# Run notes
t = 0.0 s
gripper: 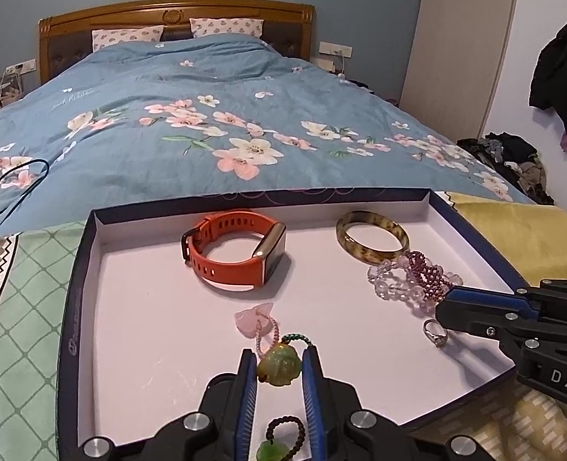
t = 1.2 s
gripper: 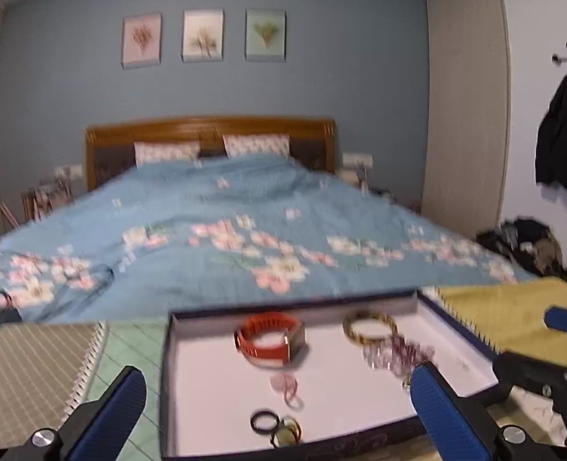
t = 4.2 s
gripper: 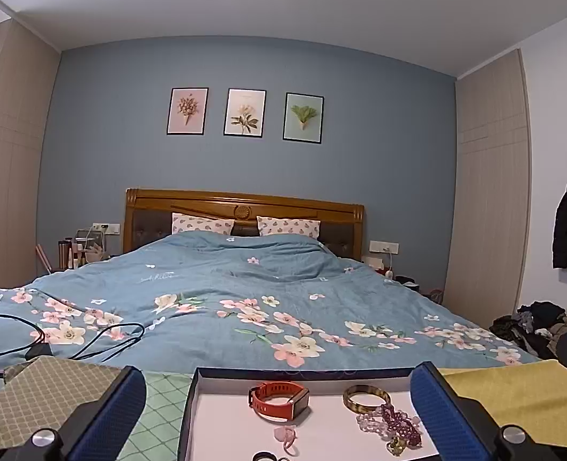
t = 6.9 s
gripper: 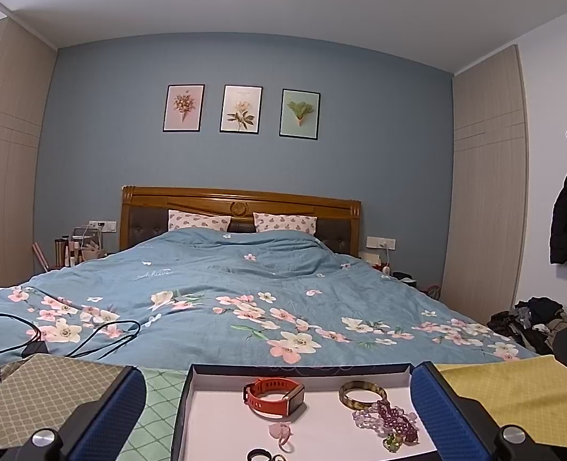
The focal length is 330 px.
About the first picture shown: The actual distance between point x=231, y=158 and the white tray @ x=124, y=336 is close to 37 cm.
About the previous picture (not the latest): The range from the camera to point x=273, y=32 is 238 cm.
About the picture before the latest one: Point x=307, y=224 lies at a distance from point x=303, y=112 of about 91 cm.
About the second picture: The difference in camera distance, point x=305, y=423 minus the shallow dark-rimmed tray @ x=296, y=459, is 5 cm.
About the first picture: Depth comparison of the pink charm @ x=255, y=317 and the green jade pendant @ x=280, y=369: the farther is the pink charm.
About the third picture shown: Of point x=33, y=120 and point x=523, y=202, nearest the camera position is point x=523, y=202.
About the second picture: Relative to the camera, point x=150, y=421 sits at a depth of 21 cm.
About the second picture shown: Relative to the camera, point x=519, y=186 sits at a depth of 164 cm.
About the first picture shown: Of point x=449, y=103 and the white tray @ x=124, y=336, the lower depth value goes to the white tray @ x=124, y=336.
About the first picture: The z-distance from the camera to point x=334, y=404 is 8 cm.
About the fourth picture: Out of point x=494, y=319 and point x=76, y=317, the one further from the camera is point x=494, y=319.
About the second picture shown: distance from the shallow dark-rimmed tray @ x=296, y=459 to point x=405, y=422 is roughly 8 cm
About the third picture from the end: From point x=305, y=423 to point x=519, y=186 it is 207 cm.
